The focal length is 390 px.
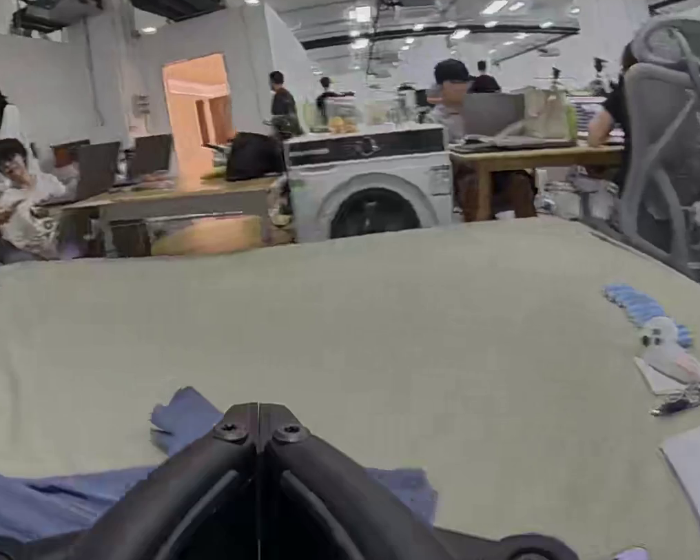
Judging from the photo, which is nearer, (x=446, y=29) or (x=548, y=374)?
(x=548, y=374)

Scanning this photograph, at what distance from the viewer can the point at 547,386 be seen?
44.9 centimetres

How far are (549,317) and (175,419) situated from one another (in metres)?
0.57

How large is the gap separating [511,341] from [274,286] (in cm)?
49.4

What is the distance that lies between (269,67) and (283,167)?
207.89 inches

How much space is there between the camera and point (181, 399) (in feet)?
1.48

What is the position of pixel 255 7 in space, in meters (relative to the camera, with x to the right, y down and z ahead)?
(-1.340, -4.425, 5.200)

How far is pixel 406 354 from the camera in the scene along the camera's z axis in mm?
551

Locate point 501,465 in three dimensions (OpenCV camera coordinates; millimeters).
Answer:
(157, 182, 351)

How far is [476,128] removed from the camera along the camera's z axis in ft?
5.27

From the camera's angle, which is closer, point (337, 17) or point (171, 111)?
point (171, 111)

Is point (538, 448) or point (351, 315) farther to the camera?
point (351, 315)

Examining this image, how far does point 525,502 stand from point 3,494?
512 mm

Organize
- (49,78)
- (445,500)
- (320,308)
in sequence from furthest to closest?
(49,78)
(320,308)
(445,500)

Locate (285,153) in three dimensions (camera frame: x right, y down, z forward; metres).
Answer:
(-0.222, -0.453, 1.343)

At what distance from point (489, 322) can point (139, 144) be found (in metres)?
1.56

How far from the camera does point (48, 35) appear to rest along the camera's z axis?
161.07 inches

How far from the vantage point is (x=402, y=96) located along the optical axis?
1.56 meters

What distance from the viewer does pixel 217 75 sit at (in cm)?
568.9

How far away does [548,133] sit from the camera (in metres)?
1.32

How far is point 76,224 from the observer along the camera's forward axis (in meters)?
1.49

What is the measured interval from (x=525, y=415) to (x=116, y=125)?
6.57 m

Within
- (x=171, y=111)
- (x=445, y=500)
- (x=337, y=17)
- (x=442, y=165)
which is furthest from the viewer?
(x=337, y=17)
